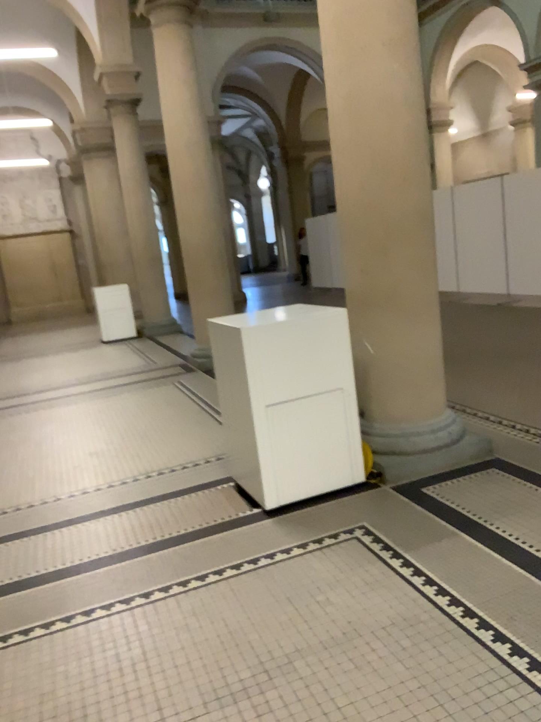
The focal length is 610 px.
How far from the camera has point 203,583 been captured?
2.56 metres

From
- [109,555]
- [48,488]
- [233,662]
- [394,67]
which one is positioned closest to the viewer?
[233,662]

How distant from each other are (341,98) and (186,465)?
2.43 m

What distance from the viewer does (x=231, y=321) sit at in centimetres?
311

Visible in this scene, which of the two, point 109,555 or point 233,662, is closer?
point 233,662

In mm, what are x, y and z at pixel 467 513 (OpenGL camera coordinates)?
(927, -729, -2867)

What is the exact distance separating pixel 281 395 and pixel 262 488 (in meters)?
0.51

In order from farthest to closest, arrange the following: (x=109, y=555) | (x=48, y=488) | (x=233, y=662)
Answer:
(x=48, y=488), (x=109, y=555), (x=233, y=662)

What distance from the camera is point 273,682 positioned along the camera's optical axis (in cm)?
193

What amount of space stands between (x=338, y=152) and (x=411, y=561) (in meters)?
2.10

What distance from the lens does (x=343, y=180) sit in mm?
3293

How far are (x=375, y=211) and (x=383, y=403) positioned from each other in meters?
1.08

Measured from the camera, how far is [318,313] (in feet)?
10.5

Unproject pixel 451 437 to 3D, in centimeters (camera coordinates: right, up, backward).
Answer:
(104, -45, -351)

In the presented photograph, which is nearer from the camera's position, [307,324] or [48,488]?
[307,324]

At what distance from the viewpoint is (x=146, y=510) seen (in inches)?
134

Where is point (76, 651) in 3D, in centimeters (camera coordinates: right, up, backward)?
(-72, -108, -223)

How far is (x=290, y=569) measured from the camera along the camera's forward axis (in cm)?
258

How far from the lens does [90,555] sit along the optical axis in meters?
2.95

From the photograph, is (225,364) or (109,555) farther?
(225,364)

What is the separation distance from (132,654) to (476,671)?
3.85 ft

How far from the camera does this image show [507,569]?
2.40 meters

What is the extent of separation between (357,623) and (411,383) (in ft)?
5.18
